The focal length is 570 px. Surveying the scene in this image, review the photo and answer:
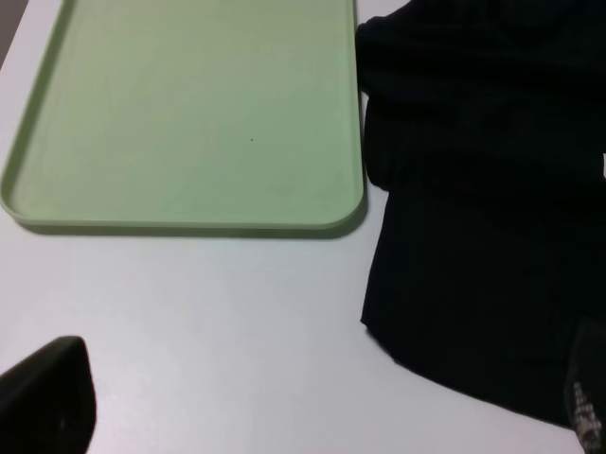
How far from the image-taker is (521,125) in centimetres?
44.1

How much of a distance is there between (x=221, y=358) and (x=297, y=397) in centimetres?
5.2

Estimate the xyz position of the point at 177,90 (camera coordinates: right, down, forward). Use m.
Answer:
(-0.100, -0.107, 0.463)

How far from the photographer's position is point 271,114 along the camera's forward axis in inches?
17.77

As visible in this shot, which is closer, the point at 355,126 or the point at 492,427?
the point at 492,427

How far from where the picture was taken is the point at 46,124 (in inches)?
17.37

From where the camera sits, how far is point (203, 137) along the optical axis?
43.8cm

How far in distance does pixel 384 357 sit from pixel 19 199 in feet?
0.888

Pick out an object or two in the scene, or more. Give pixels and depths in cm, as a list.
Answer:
- tray (190,123): 44.5 cm

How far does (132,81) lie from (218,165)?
4.41 inches

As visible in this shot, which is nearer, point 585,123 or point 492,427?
point 492,427

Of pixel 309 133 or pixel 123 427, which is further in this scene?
pixel 309 133

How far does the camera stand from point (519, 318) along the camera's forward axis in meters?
0.363

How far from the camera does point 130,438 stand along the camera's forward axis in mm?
321

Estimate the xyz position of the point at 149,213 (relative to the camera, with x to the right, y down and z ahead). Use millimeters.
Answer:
(-106, -7, 400)

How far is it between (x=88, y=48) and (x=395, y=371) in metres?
0.361

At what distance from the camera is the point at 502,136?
17.15 inches

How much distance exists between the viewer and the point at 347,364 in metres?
0.347
